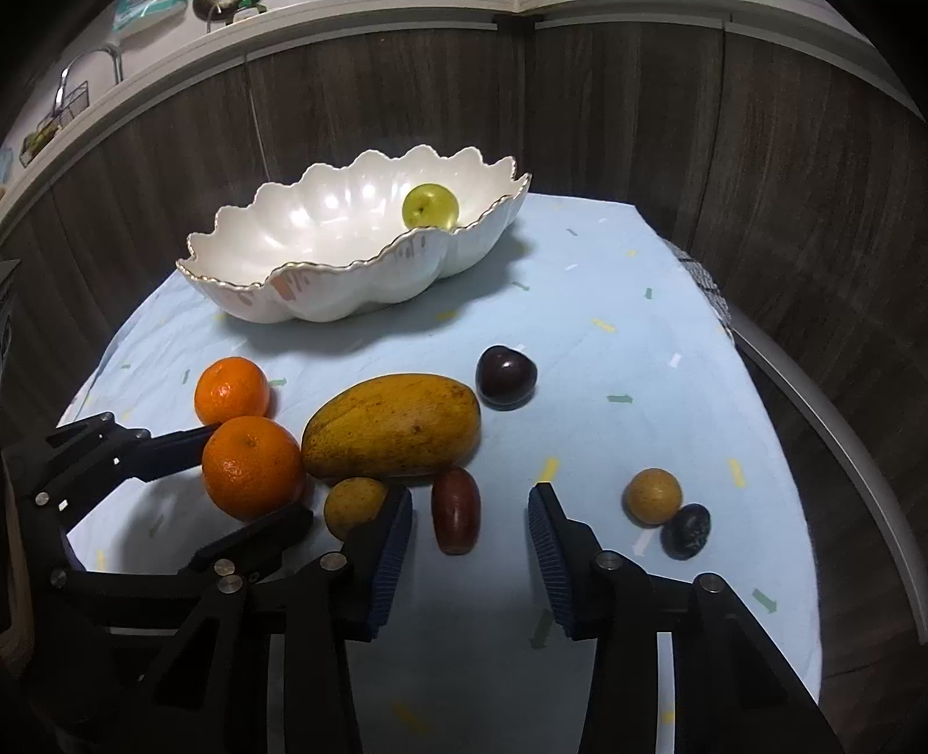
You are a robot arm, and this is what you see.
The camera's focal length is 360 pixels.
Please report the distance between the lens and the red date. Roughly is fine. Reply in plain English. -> Relative to the camera, the red date sits at a depth of 123 millimetres.
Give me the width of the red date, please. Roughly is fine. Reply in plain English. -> In reality, the red date is 18 millimetres wide.
